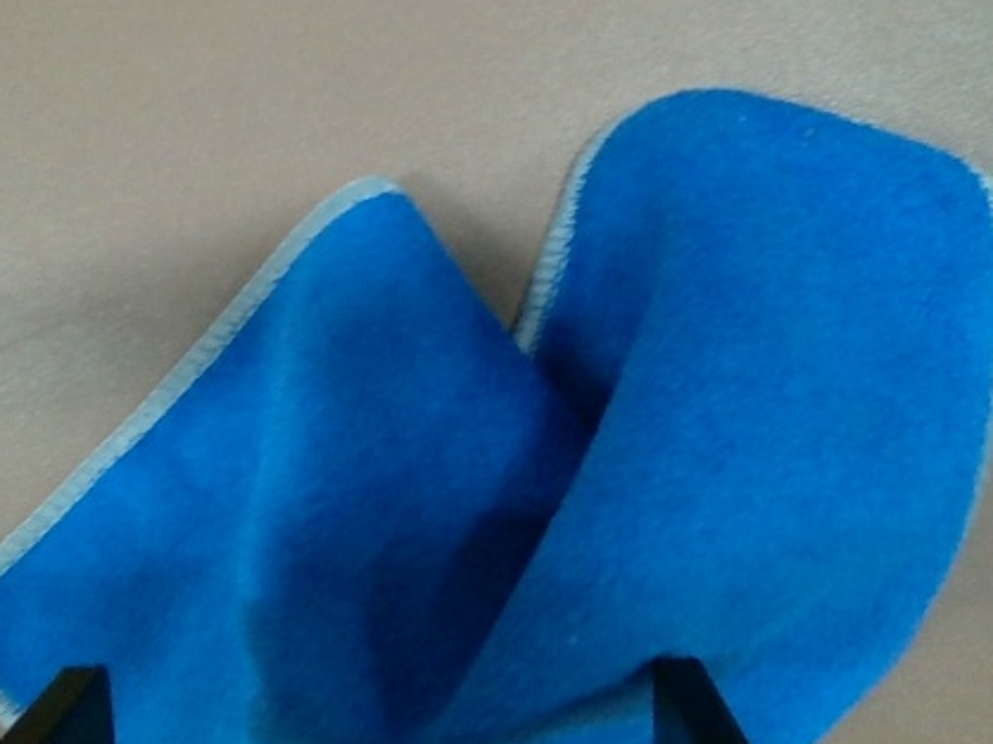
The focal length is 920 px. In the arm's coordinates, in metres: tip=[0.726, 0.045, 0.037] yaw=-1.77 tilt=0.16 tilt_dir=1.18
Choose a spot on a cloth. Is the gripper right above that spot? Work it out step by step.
Cloth: at (633, 455)
Going straight down, the gripper lands at: (395, 656)
Offset right in the picture ≈ 0.043 m
Offset up in the picture ≈ 0.041 m
Picture right, in the arm's axes = (cos(yaw), sin(yaw)) = (cos(-1.77), sin(-1.77)) = (-0.198, -0.980)
Picture up, in the arm's axes = (-sin(yaw), cos(yaw)) = (0.980, -0.198)
Move = offset right × picture right + offset up × picture up = 0.043 × (-0.198, -0.980) + 0.041 × (0.980, -0.198) = (0.032, -0.050) m
Target = tip + move = (0.726, 0.045) + (0.032, -0.050) = (0.758, -0.005) m
Distance to move = √(0.032² + (-0.050)²) = 0.059 m
Lined up (within 0.02 m)? 0.059 ≥ 0.02, so no
